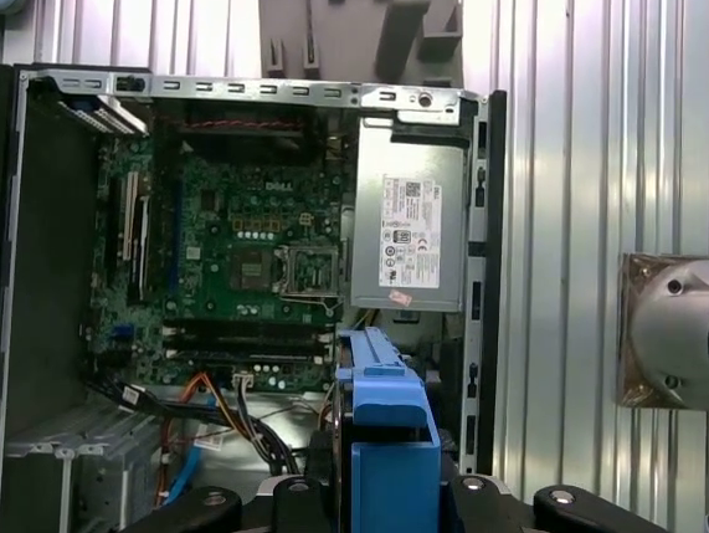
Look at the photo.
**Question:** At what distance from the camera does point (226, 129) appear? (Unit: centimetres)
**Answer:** 34.4 centimetres

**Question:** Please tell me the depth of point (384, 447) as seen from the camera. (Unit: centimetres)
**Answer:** 11.5 centimetres

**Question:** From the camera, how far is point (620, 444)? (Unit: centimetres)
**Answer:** 51.7 centimetres

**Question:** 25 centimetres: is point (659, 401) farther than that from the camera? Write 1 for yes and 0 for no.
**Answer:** 1

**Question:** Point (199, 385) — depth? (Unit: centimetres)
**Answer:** 45.1 centimetres

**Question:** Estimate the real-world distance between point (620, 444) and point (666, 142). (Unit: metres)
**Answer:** 0.324 metres

